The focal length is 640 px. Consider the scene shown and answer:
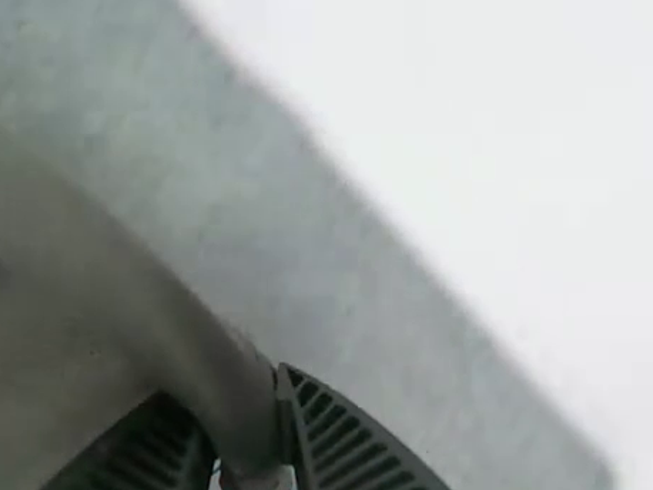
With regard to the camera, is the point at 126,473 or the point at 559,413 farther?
the point at 559,413

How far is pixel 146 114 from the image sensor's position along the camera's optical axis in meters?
0.301

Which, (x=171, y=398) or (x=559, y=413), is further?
(x=559, y=413)

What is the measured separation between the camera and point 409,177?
0.379m

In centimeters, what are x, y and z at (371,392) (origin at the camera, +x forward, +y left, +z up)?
(36.5, -2.6, -8.4)

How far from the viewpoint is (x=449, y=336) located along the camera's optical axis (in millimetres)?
418

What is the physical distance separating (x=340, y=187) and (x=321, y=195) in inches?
0.64

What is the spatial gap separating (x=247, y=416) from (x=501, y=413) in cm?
35.8

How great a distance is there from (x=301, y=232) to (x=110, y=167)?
10.9 centimetres

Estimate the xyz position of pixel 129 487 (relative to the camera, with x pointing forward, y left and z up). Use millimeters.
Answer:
(92, 29, -36)

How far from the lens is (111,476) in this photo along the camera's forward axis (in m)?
0.094

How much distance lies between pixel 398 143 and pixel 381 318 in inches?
4.03

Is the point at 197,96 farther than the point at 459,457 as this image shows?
No

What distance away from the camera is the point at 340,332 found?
35.7 cm

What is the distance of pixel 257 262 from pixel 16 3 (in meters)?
0.156

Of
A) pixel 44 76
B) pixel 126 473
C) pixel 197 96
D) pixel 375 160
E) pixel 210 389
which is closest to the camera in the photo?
pixel 126 473

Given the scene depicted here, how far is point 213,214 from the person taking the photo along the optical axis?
316mm

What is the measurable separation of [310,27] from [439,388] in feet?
0.746

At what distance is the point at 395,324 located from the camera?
38.7cm

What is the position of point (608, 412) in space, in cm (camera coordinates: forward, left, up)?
(47.3, -20.5, -12.2)

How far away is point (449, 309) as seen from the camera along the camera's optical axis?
0.423 meters

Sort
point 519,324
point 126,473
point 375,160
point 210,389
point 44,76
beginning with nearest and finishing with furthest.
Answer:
point 126,473 → point 210,389 → point 44,76 → point 375,160 → point 519,324

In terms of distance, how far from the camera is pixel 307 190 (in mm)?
360
